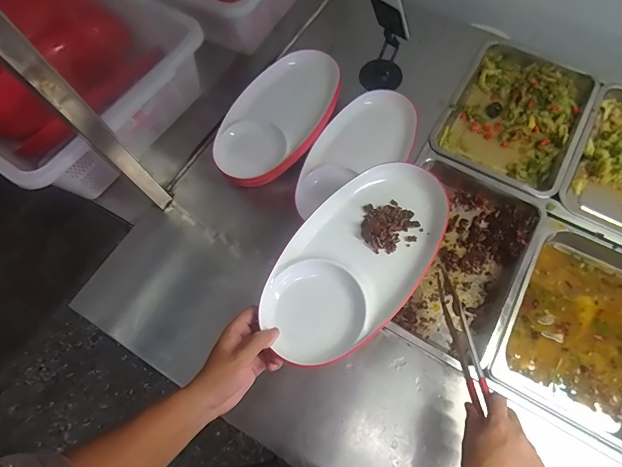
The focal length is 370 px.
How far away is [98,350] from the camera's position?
1433 millimetres

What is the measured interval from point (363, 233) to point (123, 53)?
25.56 inches

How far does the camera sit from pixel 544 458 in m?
0.527

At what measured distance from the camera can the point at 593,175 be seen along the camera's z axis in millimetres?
717

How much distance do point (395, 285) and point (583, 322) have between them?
387 mm

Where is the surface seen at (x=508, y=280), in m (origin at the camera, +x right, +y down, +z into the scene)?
(0.349, 0.083, 0.626)

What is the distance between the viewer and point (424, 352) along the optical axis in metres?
0.584

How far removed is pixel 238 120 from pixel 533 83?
63.6 cm

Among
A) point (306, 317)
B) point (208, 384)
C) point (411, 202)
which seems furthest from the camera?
point (411, 202)

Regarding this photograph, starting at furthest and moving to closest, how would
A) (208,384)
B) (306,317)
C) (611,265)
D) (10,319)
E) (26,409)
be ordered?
(10,319) → (26,409) → (611,265) → (306,317) → (208,384)

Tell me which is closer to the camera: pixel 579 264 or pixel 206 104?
pixel 579 264

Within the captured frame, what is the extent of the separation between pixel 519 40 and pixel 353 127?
3.652ft

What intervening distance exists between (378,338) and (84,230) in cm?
137.8

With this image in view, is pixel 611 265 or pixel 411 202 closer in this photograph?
pixel 411 202

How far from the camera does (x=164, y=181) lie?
0.742 m

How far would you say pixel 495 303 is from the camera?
0.621 m

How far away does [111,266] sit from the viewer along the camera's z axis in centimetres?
71.9

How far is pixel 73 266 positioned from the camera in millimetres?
1531

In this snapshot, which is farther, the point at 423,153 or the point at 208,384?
the point at 423,153

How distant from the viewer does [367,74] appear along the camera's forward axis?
31.66 inches

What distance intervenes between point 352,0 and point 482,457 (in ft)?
3.346

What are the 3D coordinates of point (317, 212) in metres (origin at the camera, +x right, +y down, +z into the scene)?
(0.010, -0.031, 0.541)

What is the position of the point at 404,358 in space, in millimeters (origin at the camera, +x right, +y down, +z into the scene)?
(153, 203, 585)
